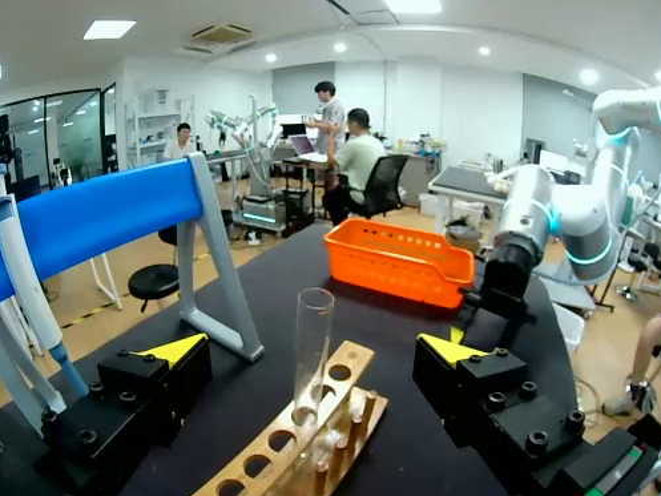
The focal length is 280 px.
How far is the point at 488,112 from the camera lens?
4.05 metres

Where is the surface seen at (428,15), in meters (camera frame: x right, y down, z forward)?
(1.275, -2.796, 2.413)

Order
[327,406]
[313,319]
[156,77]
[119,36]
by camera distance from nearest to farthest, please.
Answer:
[313,319] < [327,406] < [119,36] < [156,77]

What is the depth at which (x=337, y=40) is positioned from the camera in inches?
138.30

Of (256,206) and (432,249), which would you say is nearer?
(432,249)

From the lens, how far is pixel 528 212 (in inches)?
14.53

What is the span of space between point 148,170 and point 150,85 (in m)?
4.90

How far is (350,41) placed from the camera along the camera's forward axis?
356.3 cm

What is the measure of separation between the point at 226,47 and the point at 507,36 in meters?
4.37

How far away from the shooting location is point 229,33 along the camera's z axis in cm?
301.3

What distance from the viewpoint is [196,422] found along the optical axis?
25.5 cm

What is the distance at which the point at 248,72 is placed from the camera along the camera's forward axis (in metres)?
5.10

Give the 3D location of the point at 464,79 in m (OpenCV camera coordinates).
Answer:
(2.479, -2.970, 3.993)

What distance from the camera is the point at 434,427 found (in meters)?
0.27

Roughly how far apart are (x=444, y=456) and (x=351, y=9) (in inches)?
151.32

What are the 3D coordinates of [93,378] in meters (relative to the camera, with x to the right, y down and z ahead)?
(-0.330, 0.194, 0.263)

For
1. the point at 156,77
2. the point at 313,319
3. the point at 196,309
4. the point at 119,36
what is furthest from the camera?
the point at 156,77

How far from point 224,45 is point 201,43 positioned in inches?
18.53

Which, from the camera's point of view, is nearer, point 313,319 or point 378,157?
point 313,319

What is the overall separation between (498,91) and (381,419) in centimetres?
548.4

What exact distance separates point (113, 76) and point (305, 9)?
3.49 meters

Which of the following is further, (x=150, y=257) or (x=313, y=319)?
(x=150, y=257)

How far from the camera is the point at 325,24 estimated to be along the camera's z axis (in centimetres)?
305.3
